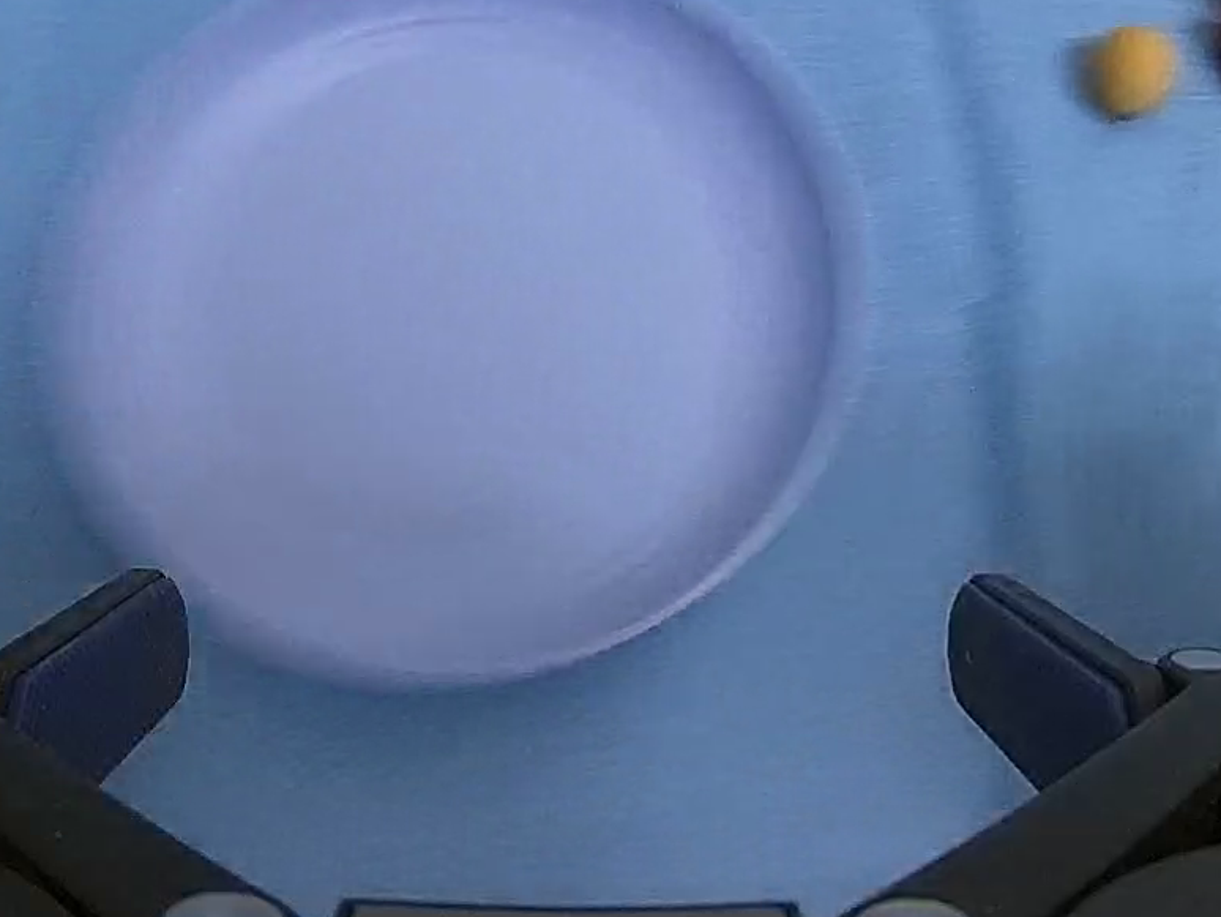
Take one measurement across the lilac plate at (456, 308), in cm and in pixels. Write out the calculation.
True size ≈ 19.7 cm
Edges: (52, 313), (860, 313)
Apparent size = 860 − 52 = 808 px
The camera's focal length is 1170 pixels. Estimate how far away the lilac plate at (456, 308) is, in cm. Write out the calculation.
Depth = focal length × true size ÷ apparent size = 1170 × 19.7 ÷ 808 = 28.5 cm
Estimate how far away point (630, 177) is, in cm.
30.1
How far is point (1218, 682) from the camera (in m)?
0.088
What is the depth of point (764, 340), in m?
0.282
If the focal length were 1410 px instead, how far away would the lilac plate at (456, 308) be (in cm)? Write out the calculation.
Depth = focal length × true size ÷ apparent size = 1410 × 19.7 ÷ 808 = 34.4 cm
